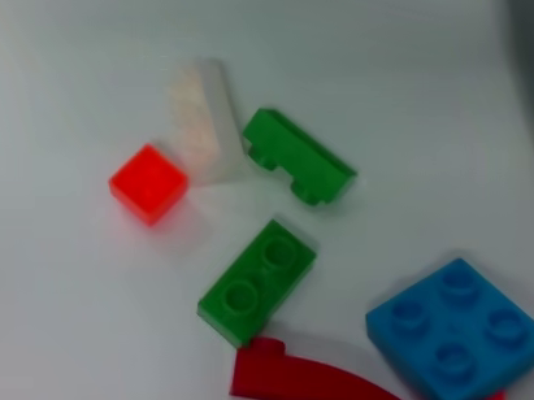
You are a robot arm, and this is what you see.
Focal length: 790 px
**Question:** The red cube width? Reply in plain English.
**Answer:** About 0.018 m.

